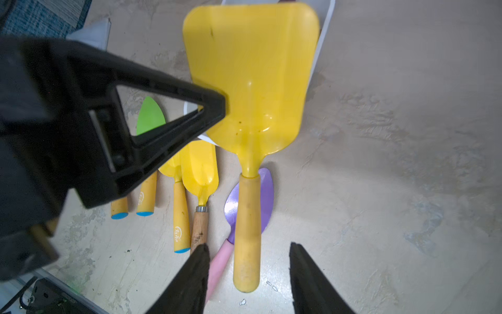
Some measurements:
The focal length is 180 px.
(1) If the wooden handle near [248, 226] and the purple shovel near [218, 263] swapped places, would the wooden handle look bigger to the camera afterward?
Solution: No.
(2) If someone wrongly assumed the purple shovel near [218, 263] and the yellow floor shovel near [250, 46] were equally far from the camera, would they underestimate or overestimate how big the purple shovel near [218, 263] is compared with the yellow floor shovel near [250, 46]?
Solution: Underestimate.
